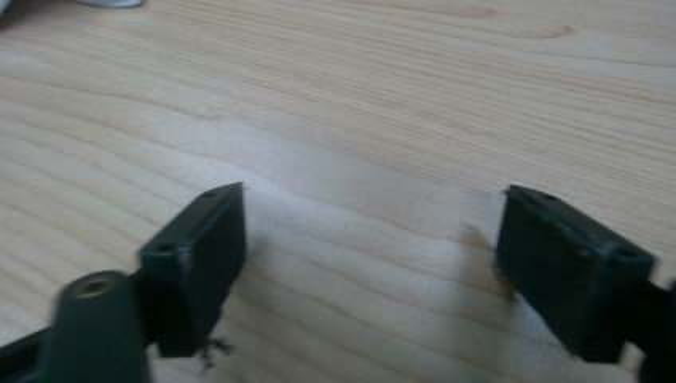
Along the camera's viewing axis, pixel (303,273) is 0.101 m out.
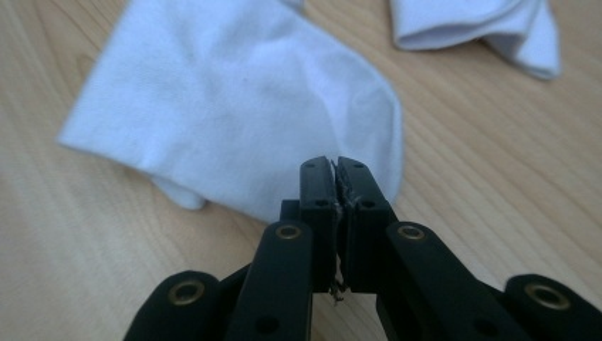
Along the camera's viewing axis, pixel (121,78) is 0.122 m out.
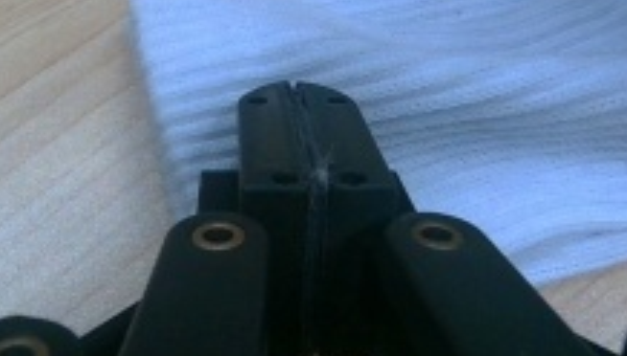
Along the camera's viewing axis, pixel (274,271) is 0.080 m out.
